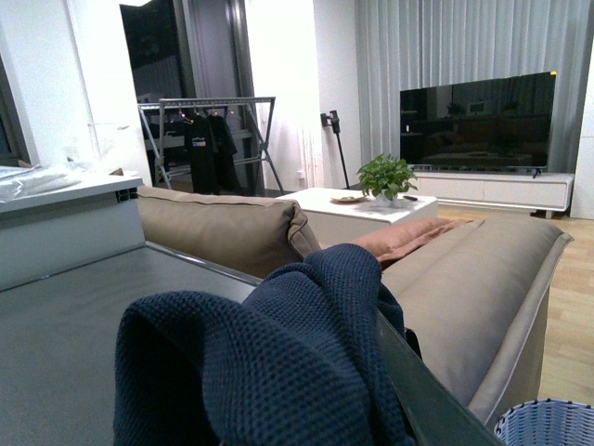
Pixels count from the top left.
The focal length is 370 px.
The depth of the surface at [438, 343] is 55.2 cm.
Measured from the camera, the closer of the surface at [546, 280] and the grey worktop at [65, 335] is the grey worktop at [65, 335].
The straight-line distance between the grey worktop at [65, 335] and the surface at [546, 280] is 99.6 cm.
